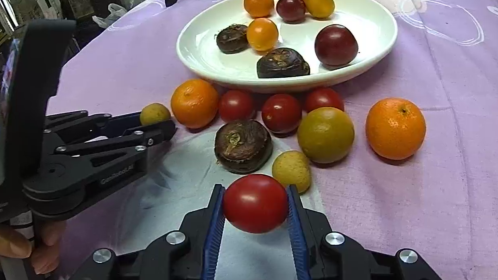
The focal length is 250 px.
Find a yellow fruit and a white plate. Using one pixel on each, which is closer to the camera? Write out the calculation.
Yellow fruit: pixel (291, 168), depth: about 15.0 cm
White plate: pixel (372, 24), depth: about 26.0 cm
Depths: 15.0 < 26.0
Closer to the camera: yellow fruit
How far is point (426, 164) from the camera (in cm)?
15.0
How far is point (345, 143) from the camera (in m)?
0.152
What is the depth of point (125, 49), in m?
0.374
